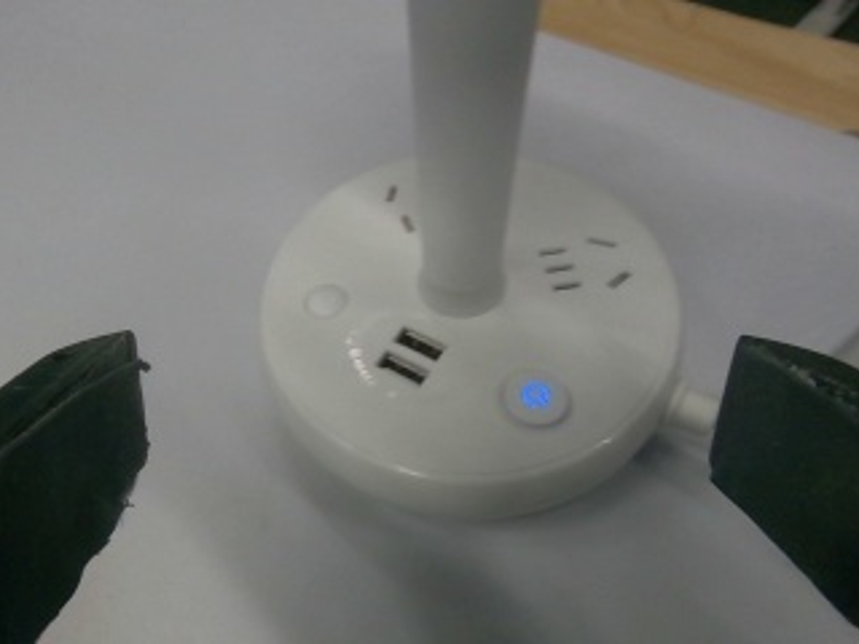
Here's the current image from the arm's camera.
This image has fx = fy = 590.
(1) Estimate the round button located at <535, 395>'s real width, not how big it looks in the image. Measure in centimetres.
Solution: 1.5 cm
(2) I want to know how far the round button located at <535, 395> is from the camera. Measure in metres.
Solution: 0.141 m
